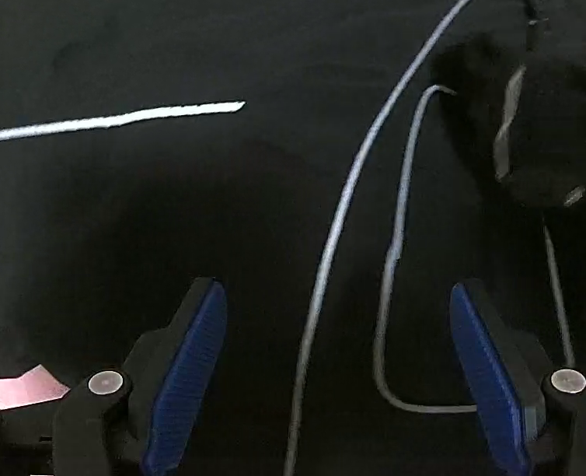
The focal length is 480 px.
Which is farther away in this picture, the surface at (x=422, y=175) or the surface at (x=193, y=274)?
The surface at (x=422, y=175)
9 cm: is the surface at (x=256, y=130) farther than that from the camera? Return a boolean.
True
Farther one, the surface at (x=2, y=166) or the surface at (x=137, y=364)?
The surface at (x=2, y=166)
